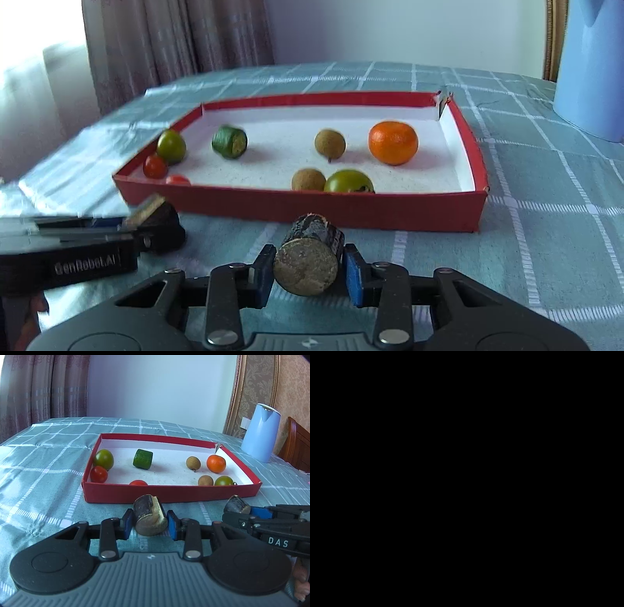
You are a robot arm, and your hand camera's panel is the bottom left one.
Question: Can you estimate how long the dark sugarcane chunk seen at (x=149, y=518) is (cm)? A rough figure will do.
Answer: Approximately 4 centimeters.

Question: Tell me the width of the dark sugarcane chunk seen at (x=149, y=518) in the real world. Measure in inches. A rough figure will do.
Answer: Approximately 1 inch.

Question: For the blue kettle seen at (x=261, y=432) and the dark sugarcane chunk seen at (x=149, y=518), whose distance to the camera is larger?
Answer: The blue kettle.

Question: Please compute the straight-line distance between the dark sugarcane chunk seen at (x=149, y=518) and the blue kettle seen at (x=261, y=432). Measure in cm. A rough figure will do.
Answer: Approximately 57 centimeters.

